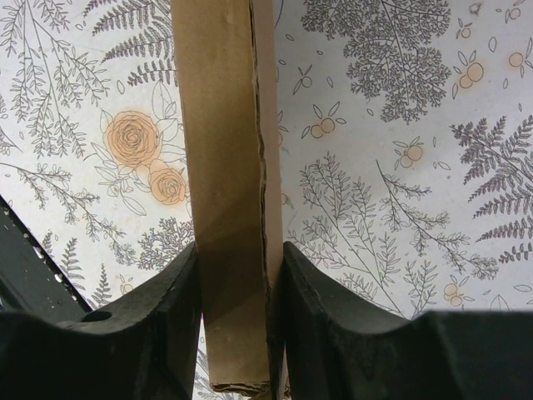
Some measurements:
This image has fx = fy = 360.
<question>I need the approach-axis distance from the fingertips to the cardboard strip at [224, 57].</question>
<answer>~0.02m</answer>
